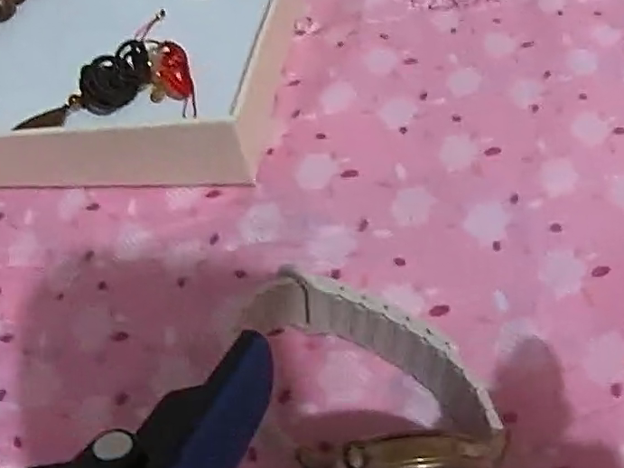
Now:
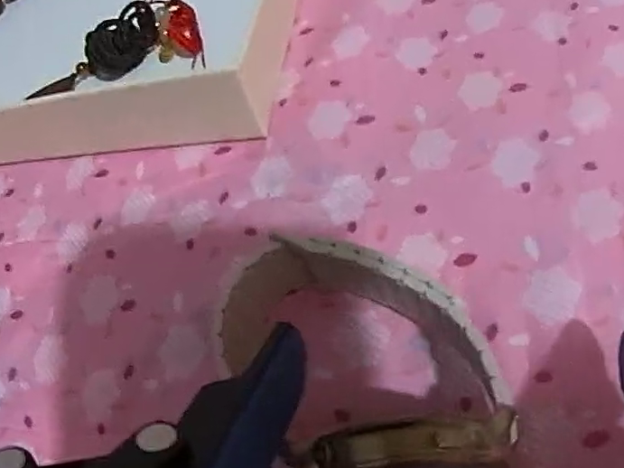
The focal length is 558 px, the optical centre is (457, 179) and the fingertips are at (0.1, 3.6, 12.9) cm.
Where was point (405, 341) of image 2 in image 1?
[384, 382]
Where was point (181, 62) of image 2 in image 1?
[173, 104]
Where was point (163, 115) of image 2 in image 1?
[157, 156]
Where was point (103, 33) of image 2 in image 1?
[98, 69]
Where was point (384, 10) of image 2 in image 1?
[369, 68]
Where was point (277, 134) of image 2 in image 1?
[266, 182]
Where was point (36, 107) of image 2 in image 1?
[29, 137]
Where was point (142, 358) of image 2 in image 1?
[134, 387]
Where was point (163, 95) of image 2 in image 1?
[158, 138]
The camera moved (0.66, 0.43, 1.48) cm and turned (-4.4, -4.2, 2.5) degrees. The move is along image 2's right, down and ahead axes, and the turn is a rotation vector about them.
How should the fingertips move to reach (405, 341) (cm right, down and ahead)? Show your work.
Same point in image 1: (384, 382)
Lens distortion: small
With the camera's turn undone = (384, 382) rotated by (4.4, 4.2, -2.5) degrees = (434, 336)
Shift in x = 434 − 405 = 29 px
Pixels from centre = 434 − 457 = -23 px
Depth = (focal length × move right − pixels from centre × move ahead) ÷ shift = (558 × 0.66 − (-23) × 1.48) ÷ 29 = (368.28 − (-34.04)) ÷ 29 = 402.32 ÷ 29 = 13.9 cm
Right of the camera ≈ -1.3 cm
Down from the camera ≈ 4.2 cm
Offset = (right, down, depth) − fingertips = (-1.3, 4.2, 13.9) − (0.1, 3.6, 12.9) = (-1.4, 0.6, 1.0) cm
Is that point where the fingertips would close? maybe
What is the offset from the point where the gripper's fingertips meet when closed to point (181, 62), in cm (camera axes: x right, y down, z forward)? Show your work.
Same point in image 1: (173, 104)
Lens distortion: large, but it mostly cancels out here
With the camera's turn undone = (173, 104) rotated by (4.4, 4.2, -2.5) degrees = (216, 75)
Shift in x = 216 − 181 = 35 px
Pixels from centre = 216 − 457 = -241 px
Depth = (focal length × move right − pixels from centre × move ahead) ÷ shift = (558 × 0.66 − (-241) × 1.48) ÷ 35 = (368.28 − (-356.68)) ÷ 35 = 724.96 ÷ 35 = 20.7 cm
Right of the camera ≈ -11.4 cm
Down from the camera ≈ -4.8 cm
Offset = (right, down, depth) − fingertips = (-11.4, -4.8, 20.7) − (0.1, 3.6, 12.9) = (-11.5, -8.4, 7.8) cm
Is that point where the fingertips would close? no
